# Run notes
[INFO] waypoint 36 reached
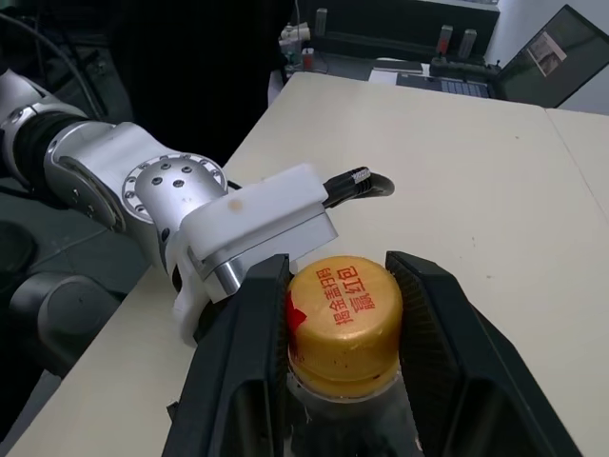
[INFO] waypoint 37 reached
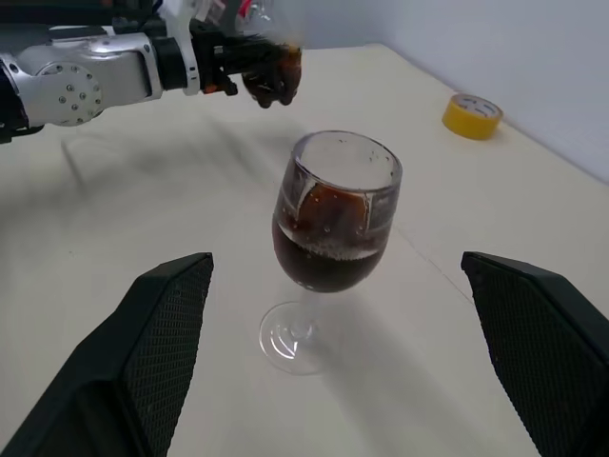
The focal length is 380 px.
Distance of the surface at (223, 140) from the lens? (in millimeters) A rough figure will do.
490 mm
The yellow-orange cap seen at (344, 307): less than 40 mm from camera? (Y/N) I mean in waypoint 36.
N
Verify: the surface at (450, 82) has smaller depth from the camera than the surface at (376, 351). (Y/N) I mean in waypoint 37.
N
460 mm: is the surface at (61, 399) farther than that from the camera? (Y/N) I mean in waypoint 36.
N
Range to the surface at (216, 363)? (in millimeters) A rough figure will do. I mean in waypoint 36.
62 mm
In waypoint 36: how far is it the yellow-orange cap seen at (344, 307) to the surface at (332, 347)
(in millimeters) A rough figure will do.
9 mm
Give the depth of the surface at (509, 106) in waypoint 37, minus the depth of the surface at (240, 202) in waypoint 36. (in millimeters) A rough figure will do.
528 mm
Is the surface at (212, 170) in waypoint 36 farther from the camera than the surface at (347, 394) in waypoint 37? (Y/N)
N
